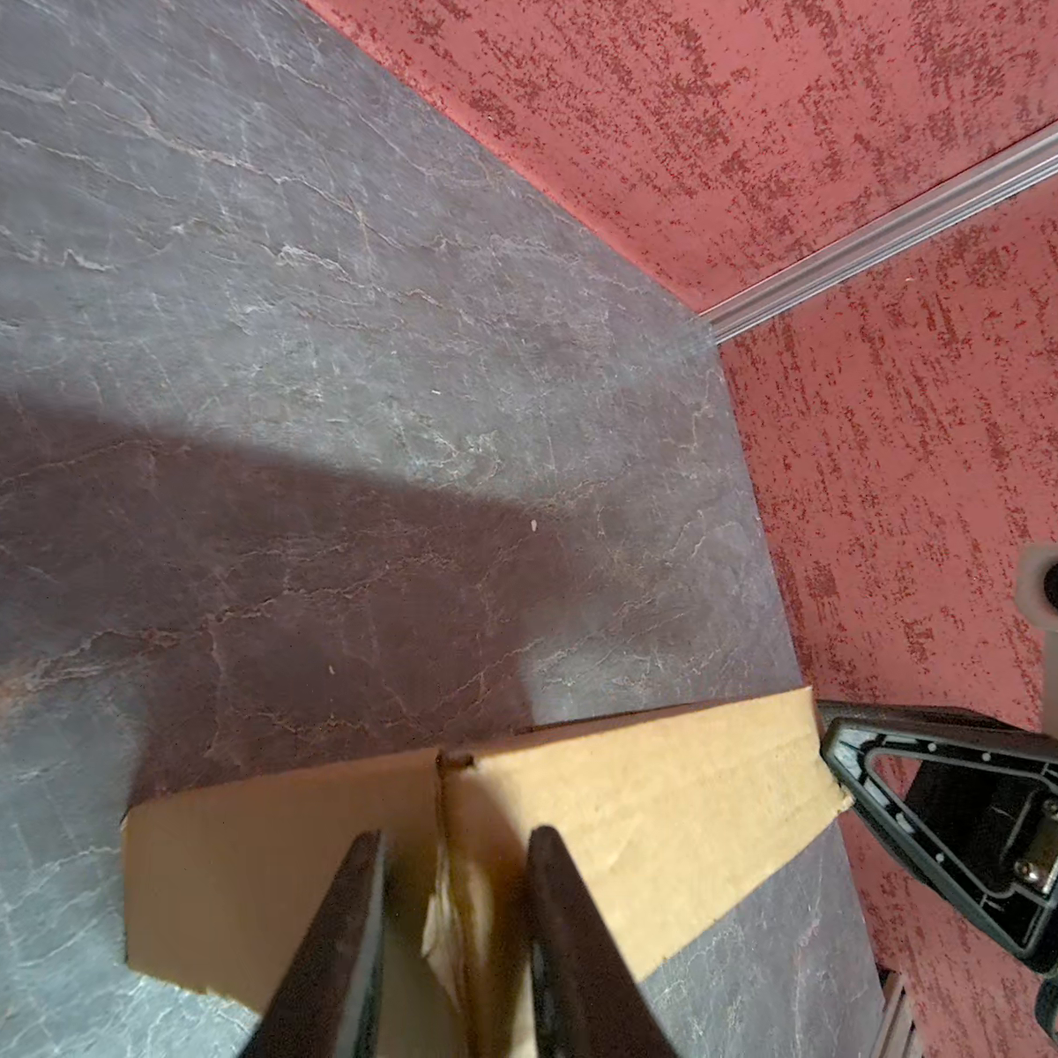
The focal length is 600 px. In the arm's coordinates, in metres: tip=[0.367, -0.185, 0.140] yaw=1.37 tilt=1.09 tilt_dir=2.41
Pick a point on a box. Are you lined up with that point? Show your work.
Box: pixel (624, 805)
Where the gripper would land, going straight down: (451, 869)
Offset right in the picture ≈ 0.044 m
Offset up in the picture ≈ 0.009 m
Picture right, in the arm's axes = (cos(yaw), sin(yaw)) = (cos(1.37), sin(1.37)) = (0.199, 0.980)
Picture up, in the arm's axes = (-sin(yaw), cos(yaw)) = (-0.980, 0.199)
Move = offset right × picture right + offset up × picture up = 0.044 × (0.199, 0.980) + 0.009 × (-0.980, 0.199) = (0.000, 0.045) m
Goal = tip + move = (0.367, -0.185) + (0.000, 0.045) = (0.367, -0.140) m
Length of the move = √(0.000² + 0.045²) = 0.045 m
Lined up (within 0.02 m)? 0.045 ≥ 0.02, so no
